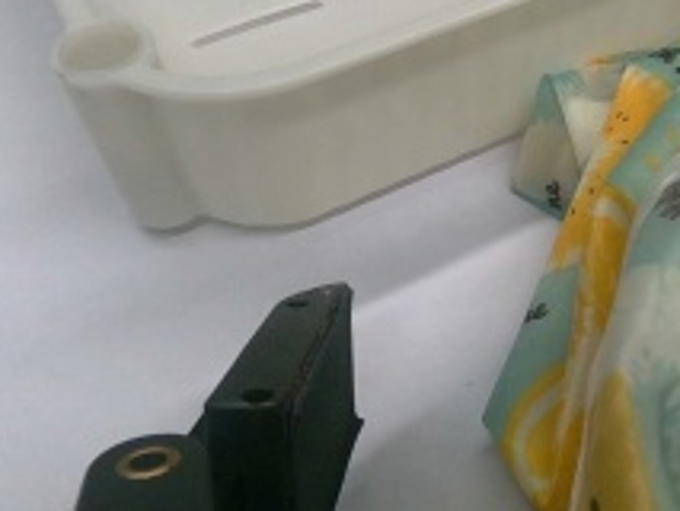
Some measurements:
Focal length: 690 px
> Which is further off, the cloth at column 668, row 314 or pixel column 103, row 336?
Pixel column 103, row 336.
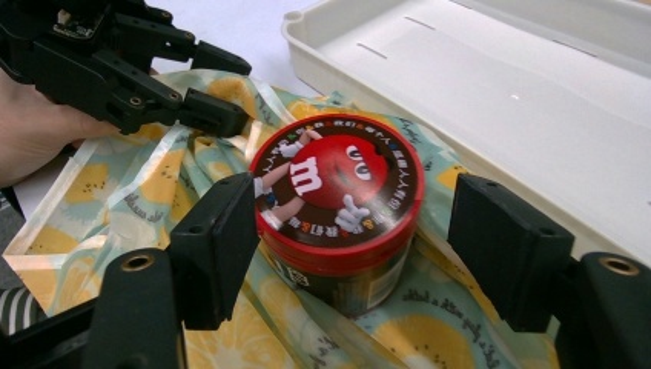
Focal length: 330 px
> Which is further off, the red cartoon lid at column 338, row 180 or the tray at column 498, row 93?
The tray.
